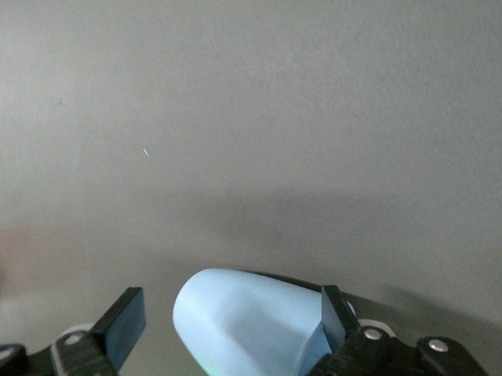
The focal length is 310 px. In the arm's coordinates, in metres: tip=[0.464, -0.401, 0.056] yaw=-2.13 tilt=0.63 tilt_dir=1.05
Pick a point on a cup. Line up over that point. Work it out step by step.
Cup: pixel (251, 321)
Where the gripper would land: (263, 288)
Gap right in the picture ≈ 0.007 m (as if seen from straight overhead; perspective puts the point's pixel left of the landing spot)
Gap up in the picture ≈ -0.010 m
Picture right, in the arm's axes = (cos(yaw), sin(yaw)) = (cos(-2.13), sin(-2.13)) = (-0.531, -0.848)
Picture up, in the arm's axes = (-sin(yaw), cos(yaw)) = (0.848, -0.531)
Move = gap right × picture right + gap up × picture up = 0.007 × (-0.531, -0.848) + (-0.010) × (0.848, -0.531) = (-0.012, -0.001) m
Goal = tip + move = (0.464, -0.401) + (-0.012, -0.001) = (0.452, -0.402) m
Distance to move = √((-0.012)² + (-0.001)²) = 0.012 m
Lined up already (within 0.02 m)? 0.012 < 0.02, so yes
